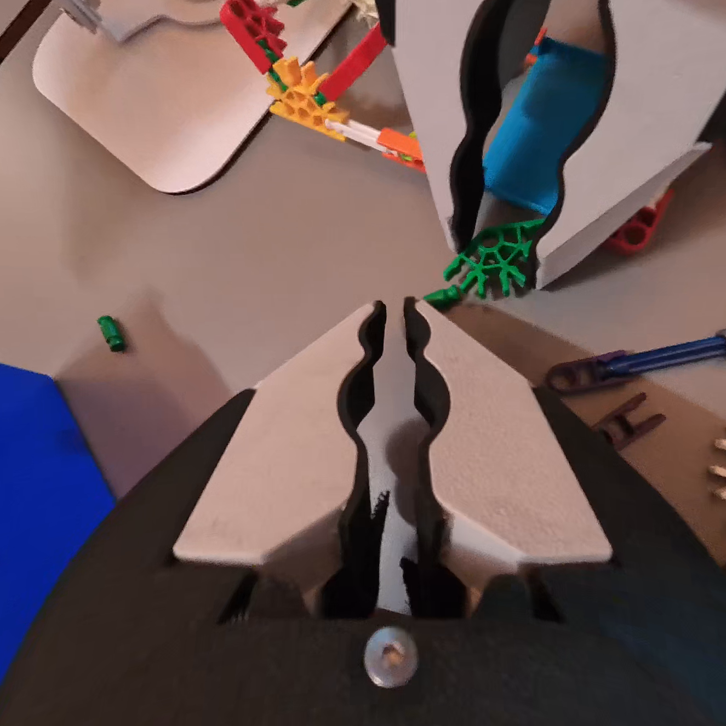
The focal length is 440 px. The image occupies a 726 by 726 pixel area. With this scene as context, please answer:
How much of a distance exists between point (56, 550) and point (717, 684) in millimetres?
174

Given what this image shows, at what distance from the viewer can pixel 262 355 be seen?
179mm

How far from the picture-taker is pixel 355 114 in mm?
185

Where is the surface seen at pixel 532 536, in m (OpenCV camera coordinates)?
(0.025, 0.026, 0.065)

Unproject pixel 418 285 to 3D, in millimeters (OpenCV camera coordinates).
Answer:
(21, -29, 162)

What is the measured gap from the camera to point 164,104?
220 mm

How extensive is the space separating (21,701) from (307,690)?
32mm

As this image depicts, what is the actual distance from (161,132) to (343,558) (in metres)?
0.223

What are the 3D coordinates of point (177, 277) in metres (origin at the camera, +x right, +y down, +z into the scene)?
(-0.081, -0.039, 0.202)

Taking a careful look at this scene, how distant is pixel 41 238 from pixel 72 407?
0.312ft

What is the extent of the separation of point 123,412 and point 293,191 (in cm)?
11.9

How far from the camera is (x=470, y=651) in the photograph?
0.050m

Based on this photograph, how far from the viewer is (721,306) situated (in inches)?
4.96

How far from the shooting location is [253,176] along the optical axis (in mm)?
198

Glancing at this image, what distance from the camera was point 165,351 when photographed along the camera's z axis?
7.74 inches

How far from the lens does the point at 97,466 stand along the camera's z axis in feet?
0.649

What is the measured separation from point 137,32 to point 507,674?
310 millimetres

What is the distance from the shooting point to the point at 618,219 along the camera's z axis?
101 millimetres
